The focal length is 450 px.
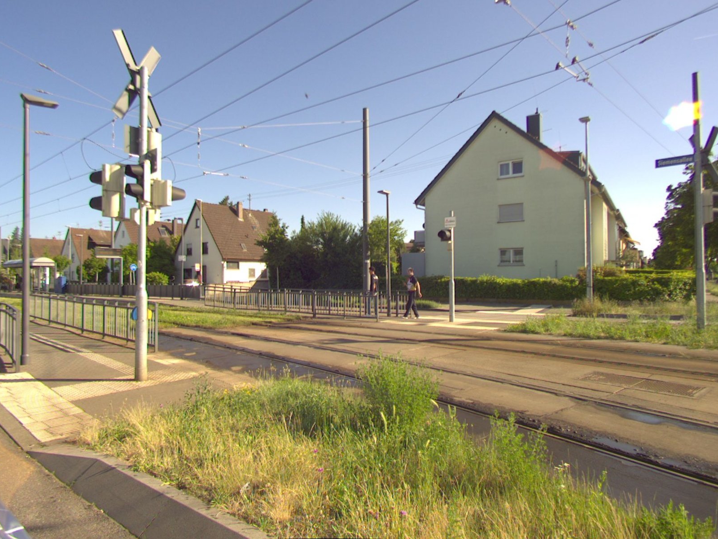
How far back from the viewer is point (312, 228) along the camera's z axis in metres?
31.9

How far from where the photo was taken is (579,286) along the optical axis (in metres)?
22.4

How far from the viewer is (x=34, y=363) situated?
7528 millimetres

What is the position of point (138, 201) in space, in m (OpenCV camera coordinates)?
(-3.17, -0.95, 6.25)

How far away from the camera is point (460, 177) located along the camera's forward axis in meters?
31.1

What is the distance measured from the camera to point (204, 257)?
48664mm

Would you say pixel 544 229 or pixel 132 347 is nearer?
pixel 132 347

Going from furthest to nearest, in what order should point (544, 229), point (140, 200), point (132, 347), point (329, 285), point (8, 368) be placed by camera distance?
1. point (329, 285)
2. point (544, 229)
3. point (132, 347)
4. point (8, 368)
5. point (140, 200)

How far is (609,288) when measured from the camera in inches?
849

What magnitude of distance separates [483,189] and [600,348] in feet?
73.5

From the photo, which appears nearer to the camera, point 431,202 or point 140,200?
point 140,200

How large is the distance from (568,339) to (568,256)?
61.8ft

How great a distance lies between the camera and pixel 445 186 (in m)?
31.6

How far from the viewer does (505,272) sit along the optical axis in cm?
2936

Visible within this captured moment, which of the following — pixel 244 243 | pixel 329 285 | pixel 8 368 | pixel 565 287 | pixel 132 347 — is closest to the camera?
pixel 8 368

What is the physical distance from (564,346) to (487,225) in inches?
845

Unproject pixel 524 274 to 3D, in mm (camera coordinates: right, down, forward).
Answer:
(10364, 286, 28737)

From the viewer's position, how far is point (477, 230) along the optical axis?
30.4 metres

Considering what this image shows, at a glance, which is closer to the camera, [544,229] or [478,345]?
[478,345]

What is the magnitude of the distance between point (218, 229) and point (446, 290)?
31639 mm

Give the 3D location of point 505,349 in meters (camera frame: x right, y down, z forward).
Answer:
(2.91, 1.54, 9.12)

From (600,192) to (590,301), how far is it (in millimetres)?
10793

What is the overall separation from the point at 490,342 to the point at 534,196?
826 inches
